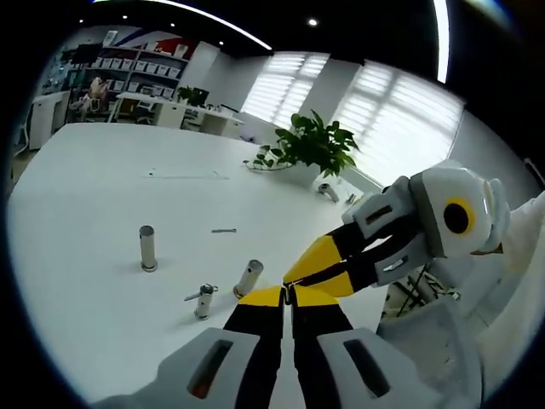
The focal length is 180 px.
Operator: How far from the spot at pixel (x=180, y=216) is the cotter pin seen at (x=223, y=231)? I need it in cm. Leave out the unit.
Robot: 9.0
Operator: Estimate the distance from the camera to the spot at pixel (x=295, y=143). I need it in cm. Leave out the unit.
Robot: 77.5
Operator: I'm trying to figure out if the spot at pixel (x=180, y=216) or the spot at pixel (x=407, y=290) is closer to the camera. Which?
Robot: spot at pixel (x=180, y=216)
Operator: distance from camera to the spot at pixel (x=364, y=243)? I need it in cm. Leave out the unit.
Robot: 12.4
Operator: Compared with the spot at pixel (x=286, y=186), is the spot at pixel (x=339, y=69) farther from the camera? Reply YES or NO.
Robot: YES
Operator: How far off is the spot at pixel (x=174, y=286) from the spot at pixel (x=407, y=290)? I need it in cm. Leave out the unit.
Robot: 256.3
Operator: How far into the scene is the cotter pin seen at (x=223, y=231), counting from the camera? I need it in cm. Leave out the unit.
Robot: 33.3
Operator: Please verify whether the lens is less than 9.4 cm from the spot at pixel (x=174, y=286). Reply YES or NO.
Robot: NO
